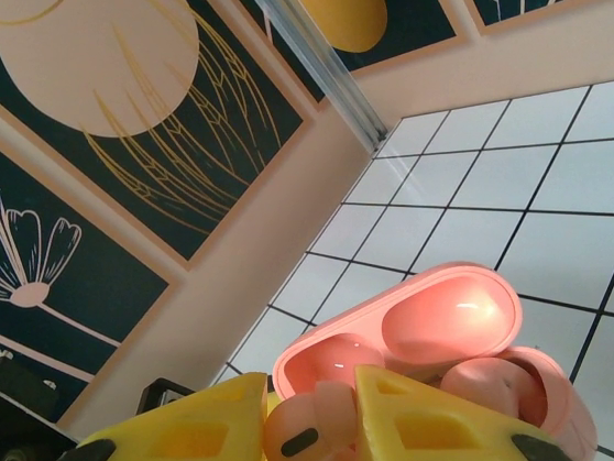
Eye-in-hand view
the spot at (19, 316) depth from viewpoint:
531 millimeters
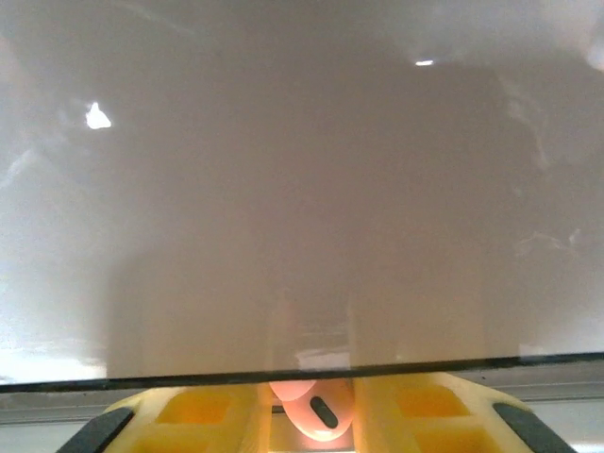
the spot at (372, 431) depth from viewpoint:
63 millimeters
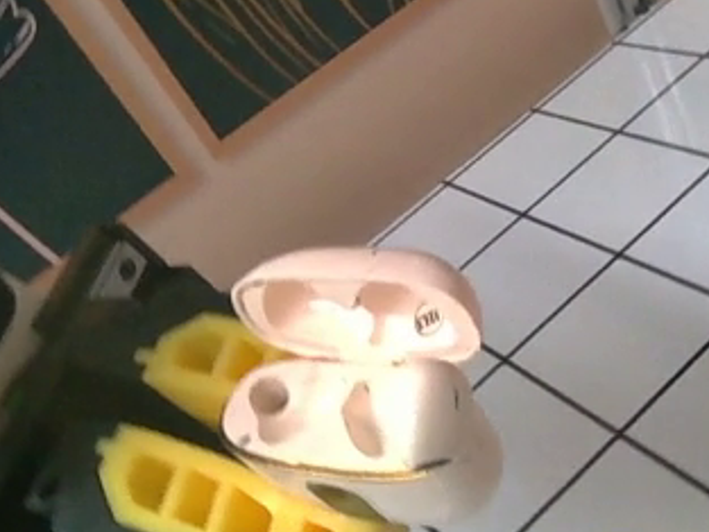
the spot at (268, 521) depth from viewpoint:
183 millimeters
